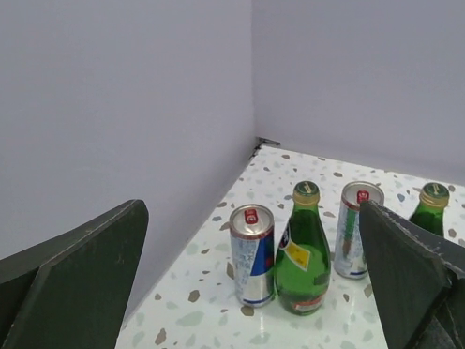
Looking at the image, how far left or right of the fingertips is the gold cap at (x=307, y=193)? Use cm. 4.5 centimeters to the right
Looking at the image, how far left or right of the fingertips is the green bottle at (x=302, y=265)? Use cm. 4.2 centimeters to the right
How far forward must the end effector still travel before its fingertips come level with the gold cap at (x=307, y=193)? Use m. 0.134 meters
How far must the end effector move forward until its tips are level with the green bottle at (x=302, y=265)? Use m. 0.093 meters
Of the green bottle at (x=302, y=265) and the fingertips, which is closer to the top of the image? the fingertips
